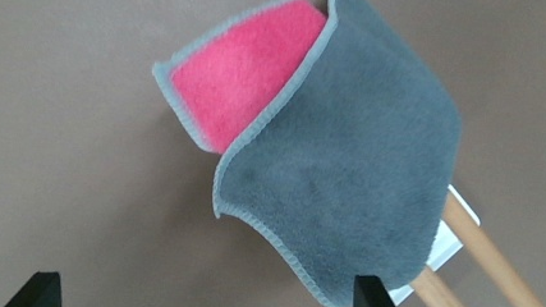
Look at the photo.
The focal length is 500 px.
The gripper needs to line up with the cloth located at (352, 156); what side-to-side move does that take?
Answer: 6.4 cm to the right
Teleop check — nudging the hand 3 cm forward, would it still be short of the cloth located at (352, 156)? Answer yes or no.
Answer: Yes
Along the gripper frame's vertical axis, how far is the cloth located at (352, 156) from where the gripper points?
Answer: 2.7 cm up
